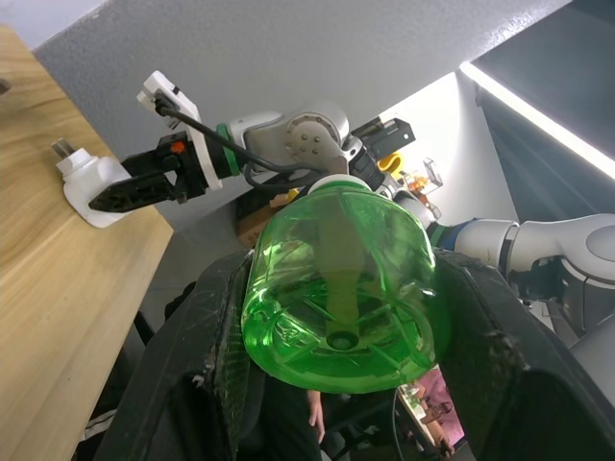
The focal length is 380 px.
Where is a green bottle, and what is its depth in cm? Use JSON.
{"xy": [342, 306], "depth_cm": 7.4}
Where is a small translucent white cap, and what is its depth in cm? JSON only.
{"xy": [333, 178], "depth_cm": 10.2}
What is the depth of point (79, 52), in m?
0.584
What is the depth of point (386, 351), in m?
0.078
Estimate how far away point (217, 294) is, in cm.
7.5
